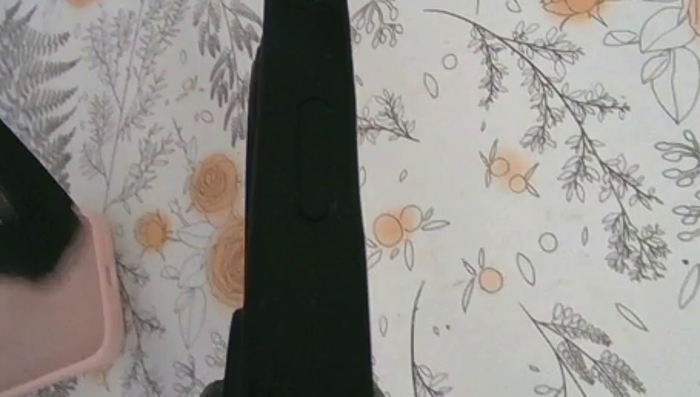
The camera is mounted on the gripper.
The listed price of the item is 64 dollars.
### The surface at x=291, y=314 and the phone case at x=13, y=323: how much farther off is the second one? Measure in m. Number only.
0.263

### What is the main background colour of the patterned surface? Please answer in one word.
White

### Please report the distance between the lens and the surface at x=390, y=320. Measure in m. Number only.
0.247

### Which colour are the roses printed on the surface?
Orange

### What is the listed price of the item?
The listed price of the item is 64 dollars.

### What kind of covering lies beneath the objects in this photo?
A floral-patterned cloth or sheet

